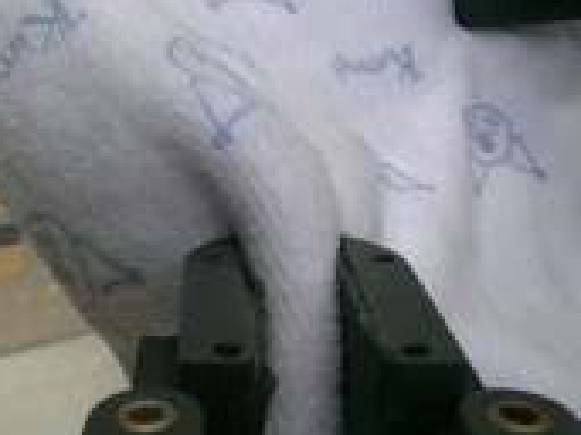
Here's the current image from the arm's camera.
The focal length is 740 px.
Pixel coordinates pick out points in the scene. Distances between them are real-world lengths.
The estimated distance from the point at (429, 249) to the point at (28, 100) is 0.087 meters.
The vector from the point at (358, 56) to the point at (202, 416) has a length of 0.138 meters.
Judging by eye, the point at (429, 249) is 0.159 meters from the camera.
